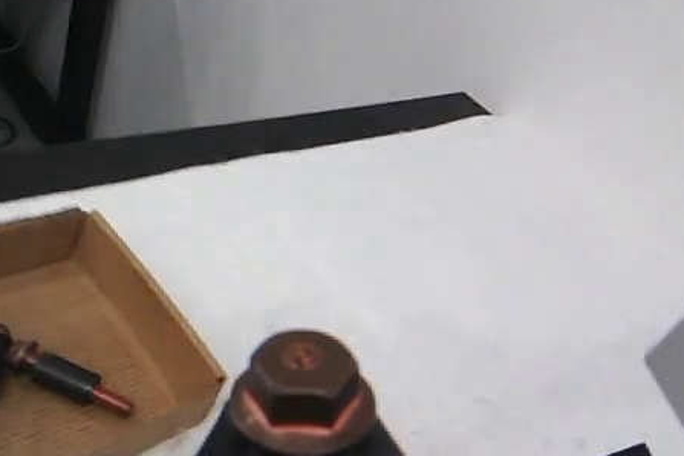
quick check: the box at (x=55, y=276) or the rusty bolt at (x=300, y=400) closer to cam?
the rusty bolt
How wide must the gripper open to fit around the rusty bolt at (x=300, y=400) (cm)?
2 cm
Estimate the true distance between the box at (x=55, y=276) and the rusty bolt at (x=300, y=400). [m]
0.42 m
